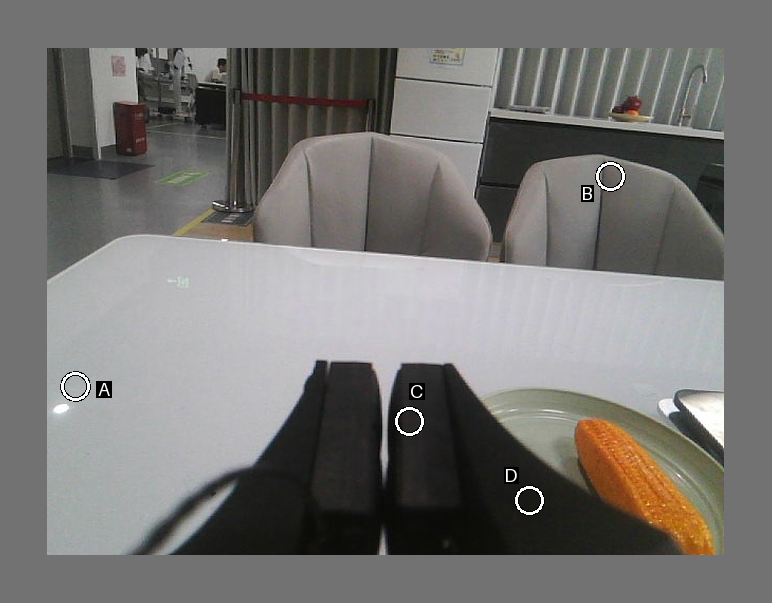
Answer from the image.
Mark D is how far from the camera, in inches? 2.6 inches.
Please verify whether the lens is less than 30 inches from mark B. Nope.
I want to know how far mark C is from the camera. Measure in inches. 3.7 inches.
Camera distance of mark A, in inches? 18.0 inches.
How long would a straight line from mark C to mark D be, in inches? 1.2 inches.
